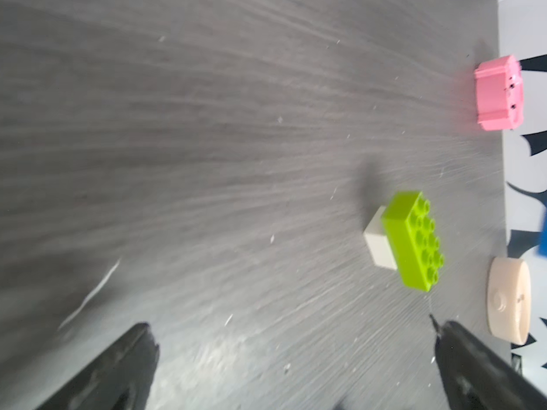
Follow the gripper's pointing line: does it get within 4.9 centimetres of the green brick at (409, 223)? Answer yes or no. No.
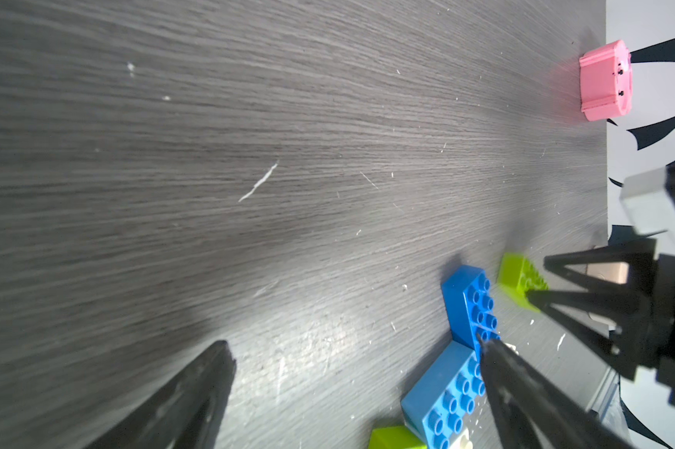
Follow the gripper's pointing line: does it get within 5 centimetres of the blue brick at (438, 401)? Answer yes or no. No.
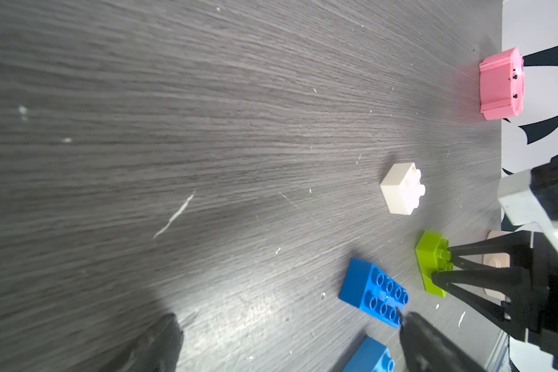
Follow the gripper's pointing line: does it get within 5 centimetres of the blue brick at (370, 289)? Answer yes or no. No.
